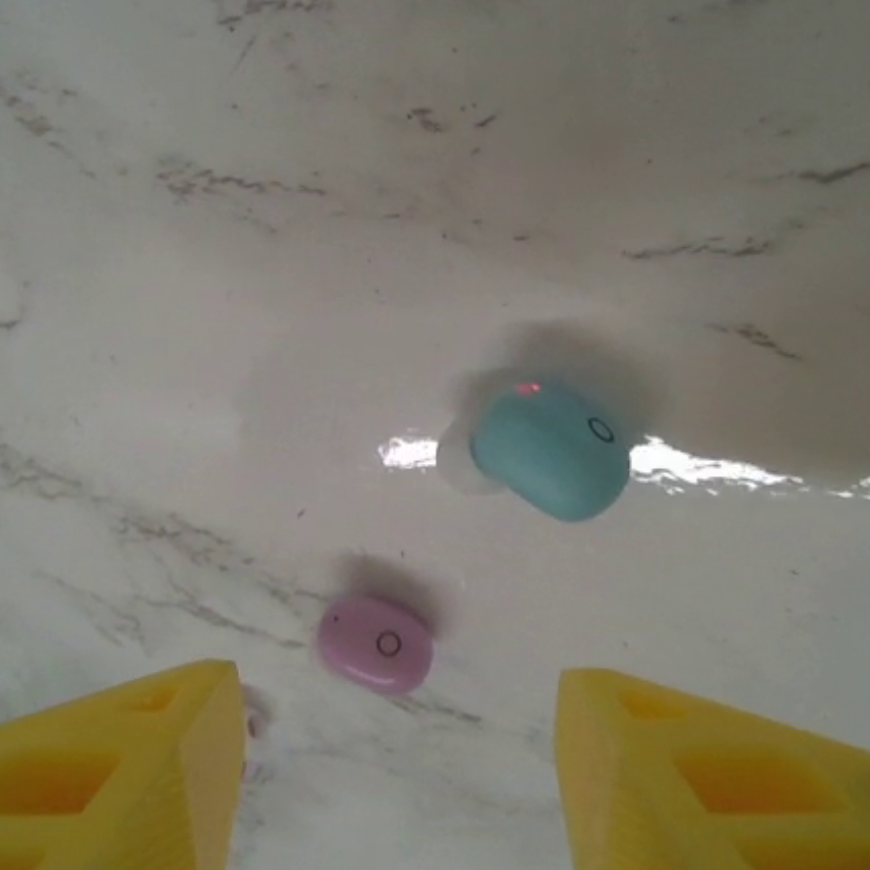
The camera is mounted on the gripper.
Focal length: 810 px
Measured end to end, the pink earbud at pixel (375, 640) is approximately 2.1 centimeters.
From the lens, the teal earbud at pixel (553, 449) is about 10.4 centimeters away.
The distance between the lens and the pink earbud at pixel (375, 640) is 14.0 centimeters.
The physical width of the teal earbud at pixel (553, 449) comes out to 2.1 centimeters.
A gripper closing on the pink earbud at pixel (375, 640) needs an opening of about 1.5 centimeters.
